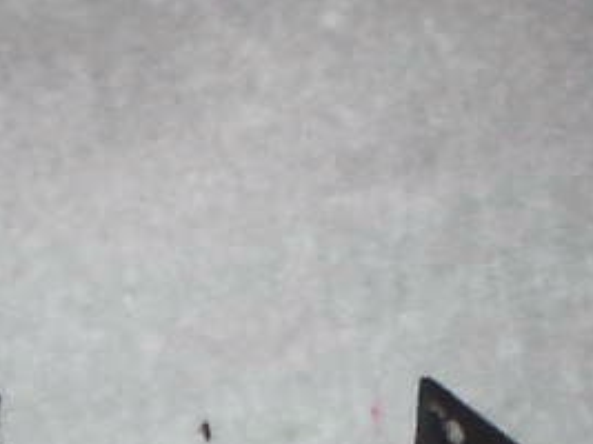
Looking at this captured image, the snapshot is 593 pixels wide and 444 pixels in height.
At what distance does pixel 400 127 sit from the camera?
0.259m

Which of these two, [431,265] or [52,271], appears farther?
[431,265]

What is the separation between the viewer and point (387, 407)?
0.871 feet

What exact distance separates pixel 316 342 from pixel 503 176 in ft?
0.214

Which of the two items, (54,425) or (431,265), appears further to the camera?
(431,265)

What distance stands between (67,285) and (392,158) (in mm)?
88

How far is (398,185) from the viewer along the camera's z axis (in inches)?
10.27

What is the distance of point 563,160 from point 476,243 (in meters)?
0.032

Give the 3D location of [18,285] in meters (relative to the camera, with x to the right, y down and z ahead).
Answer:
(-0.067, 0.015, 0.238)

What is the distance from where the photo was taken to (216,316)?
0.826 ft

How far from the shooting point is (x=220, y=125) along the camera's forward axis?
24.7 centimetres

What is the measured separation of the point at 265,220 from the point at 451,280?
0.171 feet

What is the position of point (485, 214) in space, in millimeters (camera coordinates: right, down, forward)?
(49, -2, 268)

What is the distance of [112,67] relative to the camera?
0.239m

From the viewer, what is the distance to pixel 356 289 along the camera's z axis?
26.1 cm

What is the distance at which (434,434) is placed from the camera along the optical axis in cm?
11.7

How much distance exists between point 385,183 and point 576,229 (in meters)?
0.054

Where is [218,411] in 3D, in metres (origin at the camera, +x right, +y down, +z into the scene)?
(-0.020, 0.047, 0.254)

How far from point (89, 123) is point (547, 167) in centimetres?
12.0

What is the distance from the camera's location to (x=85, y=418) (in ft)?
0.805
